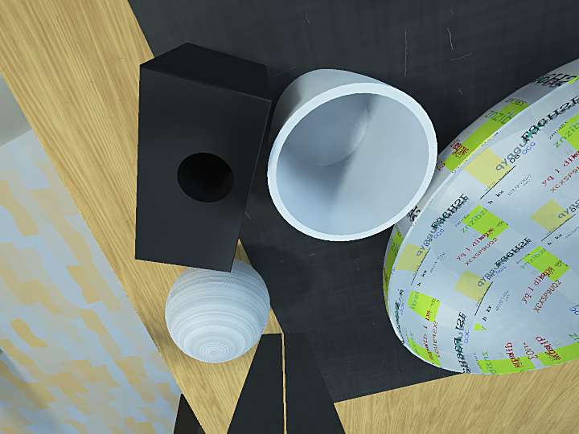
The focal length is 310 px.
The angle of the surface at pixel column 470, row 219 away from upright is 90°.
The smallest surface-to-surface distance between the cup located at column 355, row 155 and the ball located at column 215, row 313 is 6.4 cm.
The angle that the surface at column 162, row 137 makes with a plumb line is 90°.
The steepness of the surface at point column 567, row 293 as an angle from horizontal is 37°.
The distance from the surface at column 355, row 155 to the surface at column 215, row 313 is 12.1 cm.
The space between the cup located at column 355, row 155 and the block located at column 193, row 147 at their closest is 0.5 cm.
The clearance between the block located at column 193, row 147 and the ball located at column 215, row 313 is 3.7 cm.
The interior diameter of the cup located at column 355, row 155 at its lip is 6.0 cm.
